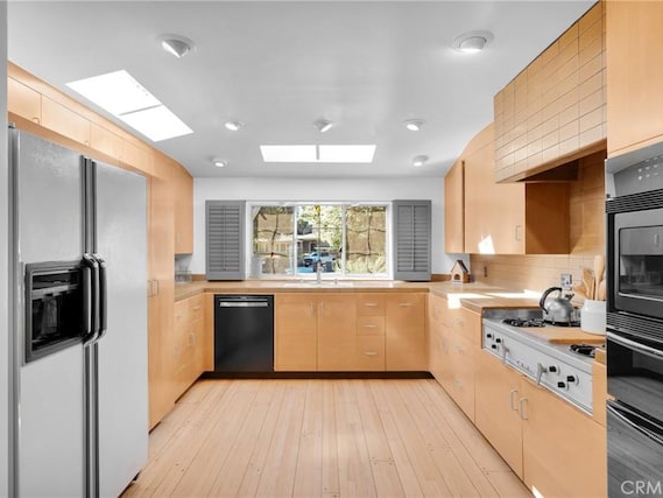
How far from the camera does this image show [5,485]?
1.36m

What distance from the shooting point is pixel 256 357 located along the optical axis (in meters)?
4.46

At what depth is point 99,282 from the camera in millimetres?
1928

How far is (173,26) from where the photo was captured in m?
2.17

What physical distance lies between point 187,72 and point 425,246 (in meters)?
3.20

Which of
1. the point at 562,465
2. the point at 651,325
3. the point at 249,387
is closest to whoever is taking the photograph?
the point at 651,325

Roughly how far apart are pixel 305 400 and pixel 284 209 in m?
2.31

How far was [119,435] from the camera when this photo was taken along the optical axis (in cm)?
219

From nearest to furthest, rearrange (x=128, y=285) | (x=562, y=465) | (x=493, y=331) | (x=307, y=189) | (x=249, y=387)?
(x=562, y=465) → (x=128, y=285) → (x=493, y=331) → (x=249, y=387) → (x=307, y=189)

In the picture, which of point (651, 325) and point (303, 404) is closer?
point (651, 325)

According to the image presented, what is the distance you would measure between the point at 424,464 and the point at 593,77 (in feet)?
7.27

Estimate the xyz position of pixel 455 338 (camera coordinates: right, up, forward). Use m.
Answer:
(0.97, -0.71, 3.59)

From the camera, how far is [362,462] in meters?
2.71

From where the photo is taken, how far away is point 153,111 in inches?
136

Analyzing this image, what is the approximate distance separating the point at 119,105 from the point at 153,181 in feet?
2.20

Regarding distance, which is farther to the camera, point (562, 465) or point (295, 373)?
point (295, 373)

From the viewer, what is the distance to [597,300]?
7.44 ft

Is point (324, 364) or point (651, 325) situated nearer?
point (651, 325)

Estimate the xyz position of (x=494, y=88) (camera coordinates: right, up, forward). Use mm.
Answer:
(1054, 1040, 2955)

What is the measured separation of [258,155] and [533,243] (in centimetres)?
264

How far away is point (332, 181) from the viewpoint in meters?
5.20

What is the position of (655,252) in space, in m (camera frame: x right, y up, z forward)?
(0.94, -0.01, 1.34)

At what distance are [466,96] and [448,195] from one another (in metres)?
1.96
